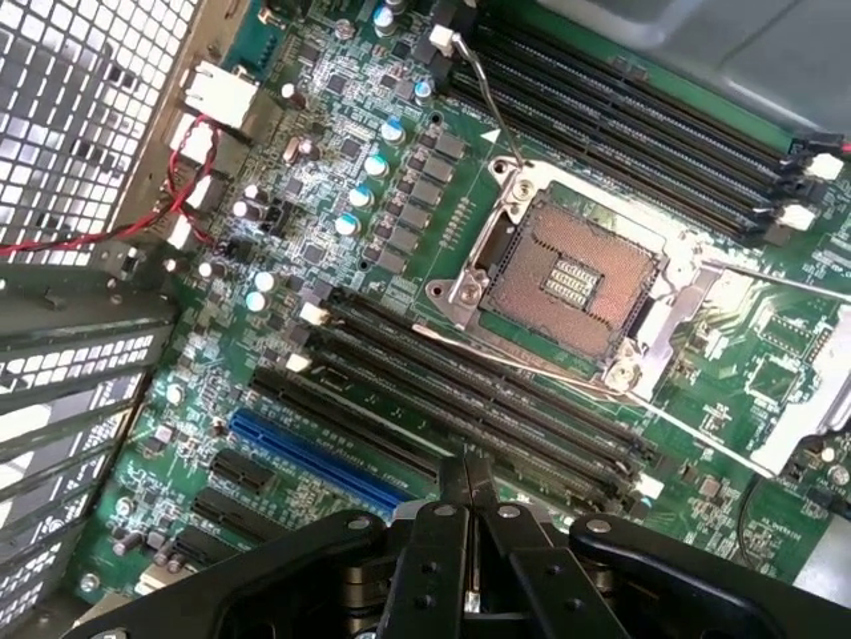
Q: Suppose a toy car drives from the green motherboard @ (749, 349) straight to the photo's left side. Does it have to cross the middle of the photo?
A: yes
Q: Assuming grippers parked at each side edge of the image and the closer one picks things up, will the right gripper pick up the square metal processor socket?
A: yes
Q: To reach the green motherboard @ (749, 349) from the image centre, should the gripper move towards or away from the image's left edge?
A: away from
